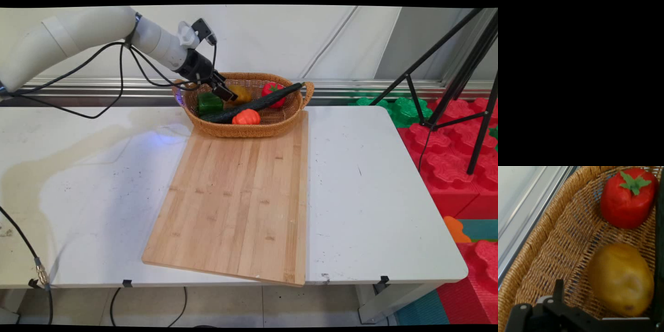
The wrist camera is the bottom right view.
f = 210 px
### How wide does the yellow potato-like vegetable at (621, 283) measure? Reply in plain English.
Somewhere near 8.0 centimetres.

### Which has the larger depth value, the yellow potato-like vegetable at (621, 283) or the red tomato at (627, 196)? Reply in plain English.
Farther: the red tomato

